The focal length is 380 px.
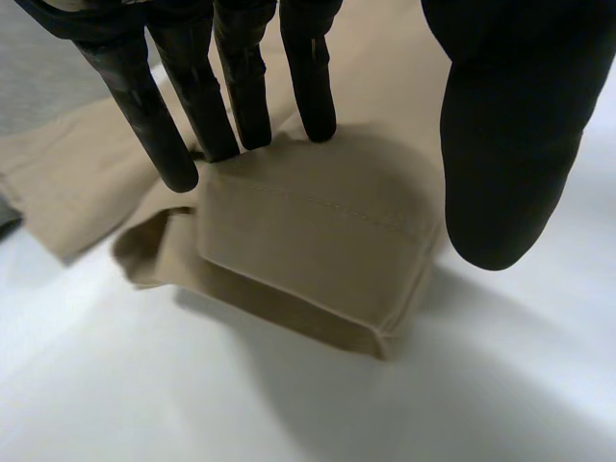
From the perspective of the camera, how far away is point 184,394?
6.59 inches

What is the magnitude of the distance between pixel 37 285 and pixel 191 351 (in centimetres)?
15.6

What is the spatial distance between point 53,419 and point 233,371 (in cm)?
9.0

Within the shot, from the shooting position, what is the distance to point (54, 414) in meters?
0.178

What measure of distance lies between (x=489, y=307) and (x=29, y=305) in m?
0.278

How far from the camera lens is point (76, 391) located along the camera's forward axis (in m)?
0.183

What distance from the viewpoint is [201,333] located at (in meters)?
0.186

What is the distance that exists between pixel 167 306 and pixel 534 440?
174mm

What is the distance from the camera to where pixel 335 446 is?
143 mm

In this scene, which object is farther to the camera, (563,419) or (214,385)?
(214,385)

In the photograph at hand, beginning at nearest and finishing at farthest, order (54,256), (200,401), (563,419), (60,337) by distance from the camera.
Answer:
1. (563,419)
2. (200,401)
3. (60,337)
4. (54,256)

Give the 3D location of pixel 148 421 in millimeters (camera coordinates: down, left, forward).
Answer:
(80, 69, 161)

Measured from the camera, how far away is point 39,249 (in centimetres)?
29.2

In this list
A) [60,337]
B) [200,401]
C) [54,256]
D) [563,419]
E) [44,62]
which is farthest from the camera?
[44,62]

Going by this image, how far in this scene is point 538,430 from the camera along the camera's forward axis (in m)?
0.134

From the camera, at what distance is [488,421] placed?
0.139 metres

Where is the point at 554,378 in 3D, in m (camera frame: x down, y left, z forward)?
(0.056, -0.095, 0.145)

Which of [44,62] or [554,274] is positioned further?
[44,62]

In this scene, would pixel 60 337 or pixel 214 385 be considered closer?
pixel 214 385

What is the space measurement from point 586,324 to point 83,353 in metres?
0.241

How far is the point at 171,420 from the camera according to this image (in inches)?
6.33

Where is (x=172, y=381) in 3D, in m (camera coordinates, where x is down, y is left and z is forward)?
(0.068, 0.062, 0.172)

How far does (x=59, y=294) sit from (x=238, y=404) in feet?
0.526
